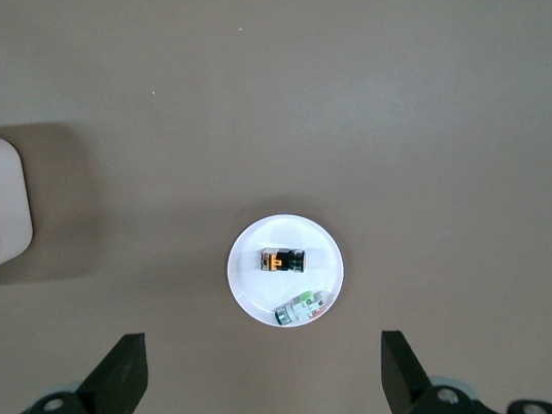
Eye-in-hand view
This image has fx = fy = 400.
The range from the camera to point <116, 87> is 62 centimeters.
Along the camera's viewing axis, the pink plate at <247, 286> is 65 centimeters out.
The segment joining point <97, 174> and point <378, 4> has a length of 51 centimeters.
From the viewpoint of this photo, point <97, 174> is 65 centimeters away.
